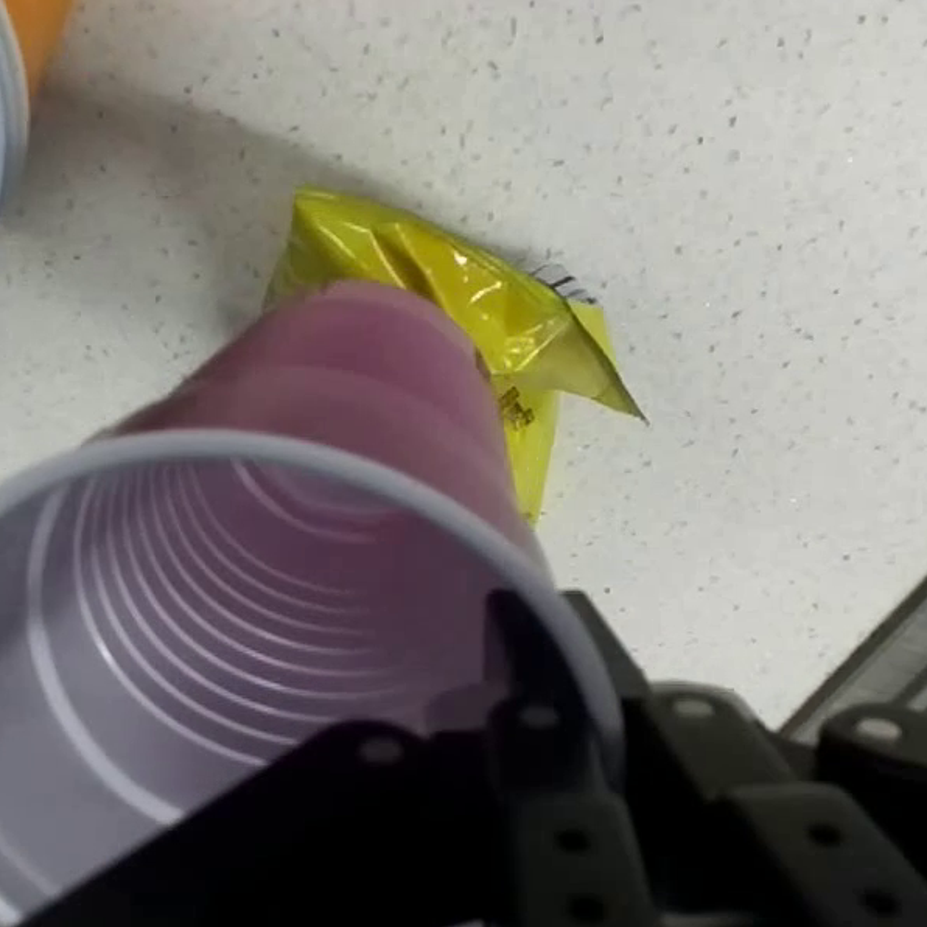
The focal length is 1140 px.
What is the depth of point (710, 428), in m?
0.374
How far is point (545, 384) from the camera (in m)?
0.341
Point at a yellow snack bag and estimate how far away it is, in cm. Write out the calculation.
Pixel: (526, 313)
Edge pixels: (301, 190), (556, 404)
Span in pixels = √((556 − 301)² + (404 − 190)²) = 333 px
Real span ≈ 10.0 cm
Distance from the camera = focal length × real span ÷ span in pixels = 1140 × 10.0 ÷ 333 = 34.2 cm
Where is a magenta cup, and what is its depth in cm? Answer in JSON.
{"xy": [209, 590], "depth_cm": 21.3}
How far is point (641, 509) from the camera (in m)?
0.400
